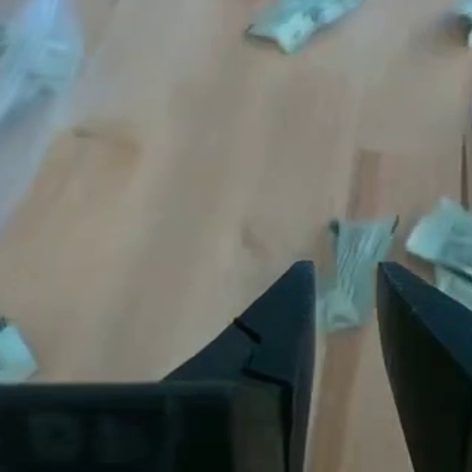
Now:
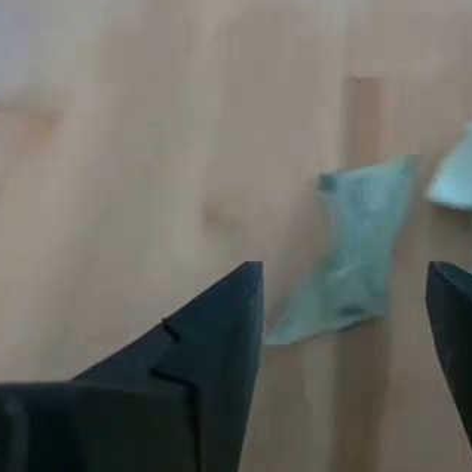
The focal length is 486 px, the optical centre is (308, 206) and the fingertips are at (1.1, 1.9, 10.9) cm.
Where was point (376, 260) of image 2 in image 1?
[361, 286]
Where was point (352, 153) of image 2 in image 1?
[355, 208]
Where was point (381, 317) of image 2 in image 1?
[360, 327]
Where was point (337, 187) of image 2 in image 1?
[340, 231]
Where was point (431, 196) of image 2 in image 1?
[407, 247]
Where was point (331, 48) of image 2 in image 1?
[347, 125]
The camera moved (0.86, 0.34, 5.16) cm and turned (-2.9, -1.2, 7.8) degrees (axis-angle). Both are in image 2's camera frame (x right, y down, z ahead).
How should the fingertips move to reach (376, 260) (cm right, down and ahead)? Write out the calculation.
Same point in image 1: (361, 286)
Lens distortion: small
Without the rotation = (361, 286) rotated by (2.9, 1.2, -7.8) degrees = (380, 253)
Shift in y = 253 - 260 = -7 px, too small to triangulate
Estimated depth: about 11.2 cm
Right of the camera = (x - centre x) * depth / focal length = (376 - 308) * 11.2 / 486 = 1.6 cm
Down from the camera = (y - centre y) * depth / focal length = (260 - 206) * 11.2 / 486 = 1.2 cm
Offset = (right, down, depth) - fingertips = (1.6, 1.2, 11.2) - (1.1, 1.9, 10.9) = (0.5, -0.7, 0.3) cm
Between the fingers? yes
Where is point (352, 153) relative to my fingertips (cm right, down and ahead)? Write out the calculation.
Same point in image 1: (355, 208)
Lens distortion: small
Without the rotation = (355, 208) rotated by (2.9, 1.2, -7.8) degrees = (364, 176)
Shift in y = 176 - 153 = 23 px
Pixels from centre = 176 - 206 = -30 px
Depth = (focal length * move down - pixels from centre * move ahead) / shift = (486 * 0.34 - (-30) * 5.16) / 23 = (165.24 - (-154.8)) / 23 = 320.04 / 23 = 13.9 cm
Right of the camera = (x - centre x) * depth / focal length = (352 - 308) * 13.9 / 486 = 1.3 cm
Down from the camera = (y - centre y) * depth / focal length = (153 - 206) * 13.9 / 486 = -1.5 cm
Offset = (right, down, depth) - fingertips = (1.3, -1.5, 13.9) - (1.1, 1.9, 10.9) = (0.2, -3.4, 3.0) cm
Between the fingers? no
